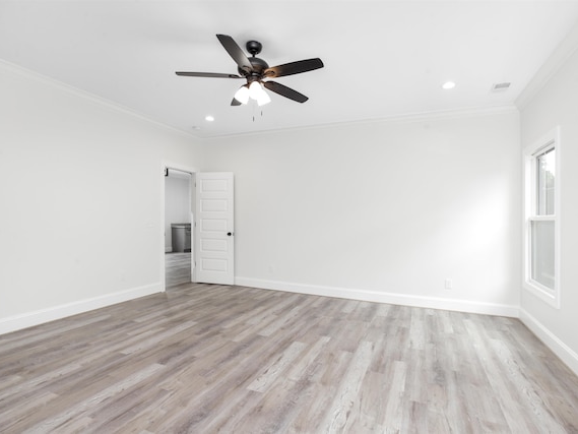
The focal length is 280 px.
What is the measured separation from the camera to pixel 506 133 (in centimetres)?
374

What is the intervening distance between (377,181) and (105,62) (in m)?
3.78

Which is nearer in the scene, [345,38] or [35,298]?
[345,38]

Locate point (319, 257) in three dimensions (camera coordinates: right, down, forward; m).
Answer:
(0.53, 0.70, 4.79)

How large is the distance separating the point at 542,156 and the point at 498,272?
62.9 inches

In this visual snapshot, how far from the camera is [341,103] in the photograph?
3853mm

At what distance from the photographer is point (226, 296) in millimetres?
4684

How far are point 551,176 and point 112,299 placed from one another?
233 inches

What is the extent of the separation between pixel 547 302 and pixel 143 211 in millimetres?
5485

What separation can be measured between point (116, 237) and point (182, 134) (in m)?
2.24

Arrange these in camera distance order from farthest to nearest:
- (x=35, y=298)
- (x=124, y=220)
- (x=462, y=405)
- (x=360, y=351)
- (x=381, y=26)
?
1. (x=124, y=220)
2. (x=35, y=298)
3. (x=360, y=351)
4. (x=381, y=26)
5. (x=462, y=405)

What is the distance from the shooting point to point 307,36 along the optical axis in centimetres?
244

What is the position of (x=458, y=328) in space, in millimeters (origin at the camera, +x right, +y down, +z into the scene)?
(2049, 1348, 3291)

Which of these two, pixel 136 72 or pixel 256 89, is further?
pixel 136 72

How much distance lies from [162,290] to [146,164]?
2.17 metres

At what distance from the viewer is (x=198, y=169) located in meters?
5.74

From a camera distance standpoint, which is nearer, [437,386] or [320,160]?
[437,386]

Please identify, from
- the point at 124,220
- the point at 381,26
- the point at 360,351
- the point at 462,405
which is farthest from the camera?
the point at 124,220

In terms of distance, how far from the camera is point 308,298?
4.60 m

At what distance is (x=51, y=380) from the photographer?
2267 millimetres

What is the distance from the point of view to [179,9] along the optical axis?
7.16 ft

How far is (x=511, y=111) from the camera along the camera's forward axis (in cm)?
371

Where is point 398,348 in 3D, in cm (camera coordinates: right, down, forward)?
(112, 133, 279)
